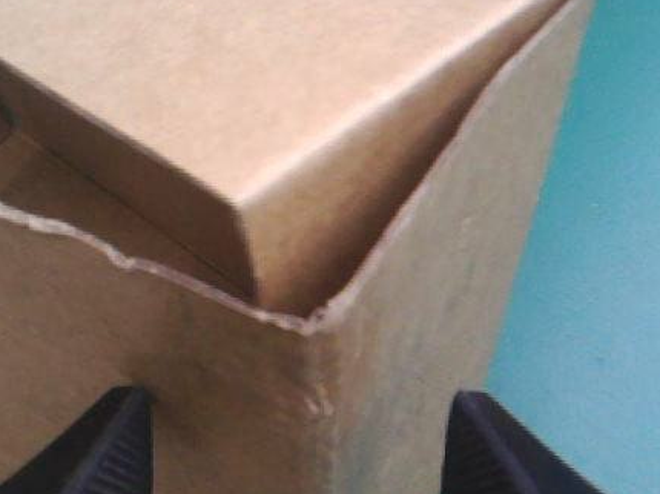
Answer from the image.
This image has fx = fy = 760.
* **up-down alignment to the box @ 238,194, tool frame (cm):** 4.6 up
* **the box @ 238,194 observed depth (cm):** 9.5
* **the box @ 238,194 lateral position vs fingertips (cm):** 0.8 left
